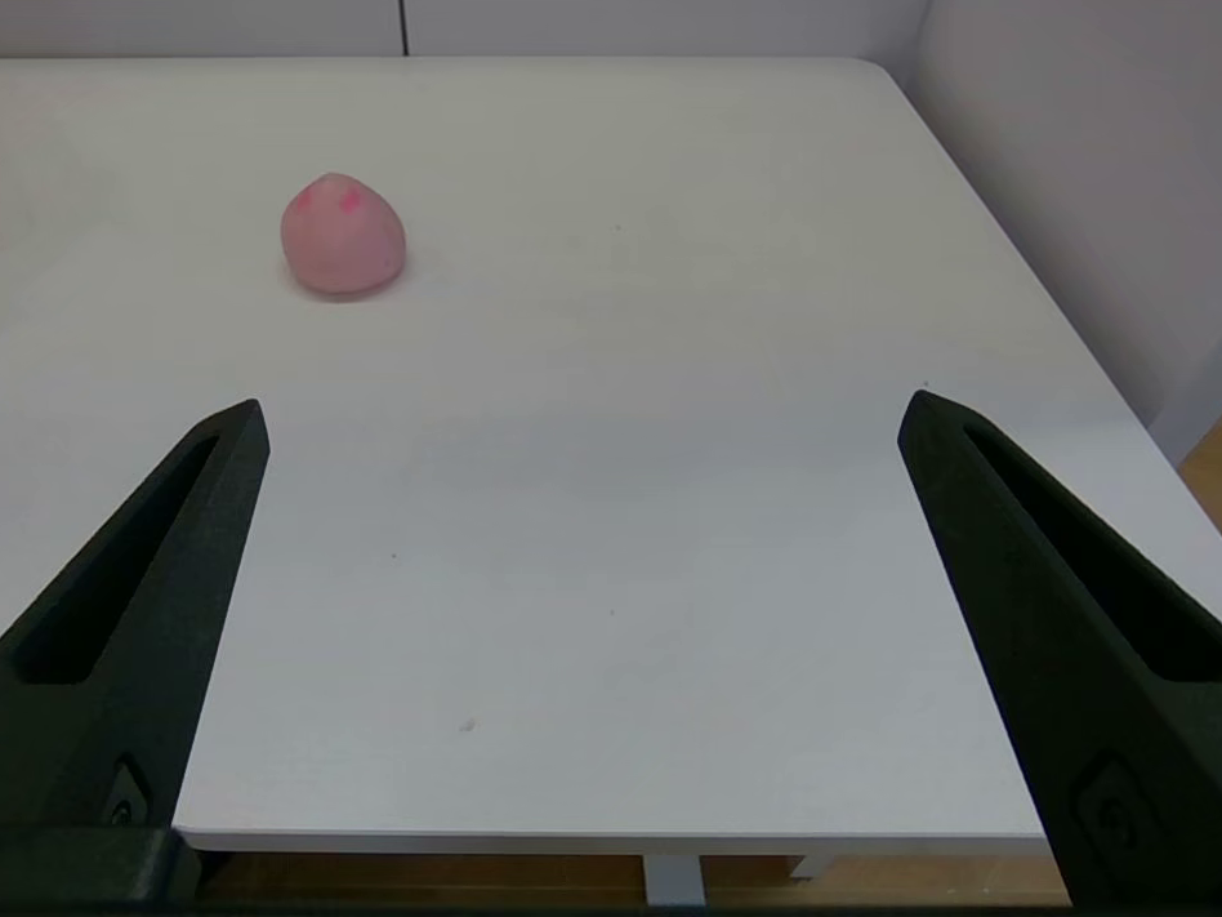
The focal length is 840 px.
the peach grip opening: 2.4 inches
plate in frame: 0
